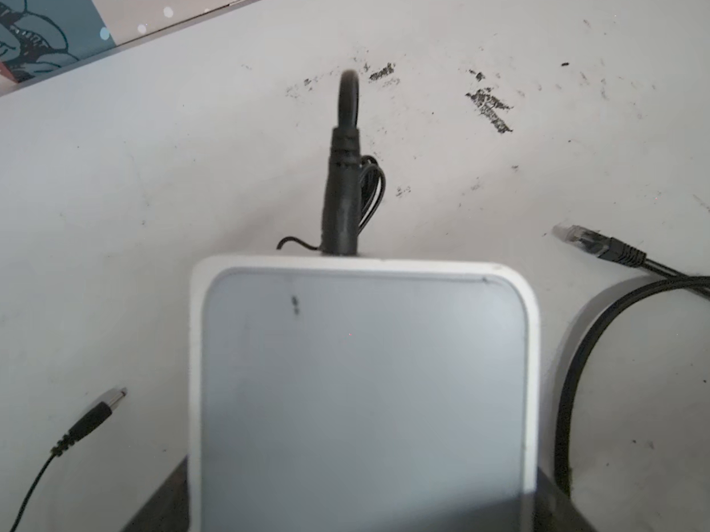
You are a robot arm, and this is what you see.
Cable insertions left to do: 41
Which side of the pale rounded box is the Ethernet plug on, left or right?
right side
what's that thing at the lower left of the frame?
black cable with a barrel plug
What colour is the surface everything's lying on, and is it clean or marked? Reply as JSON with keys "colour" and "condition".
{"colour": "white", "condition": "marked"}
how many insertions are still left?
41 insertions
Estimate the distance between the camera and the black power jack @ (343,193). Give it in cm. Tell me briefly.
About 8.1 centimeters from the camera.
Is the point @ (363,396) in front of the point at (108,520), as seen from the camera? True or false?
True
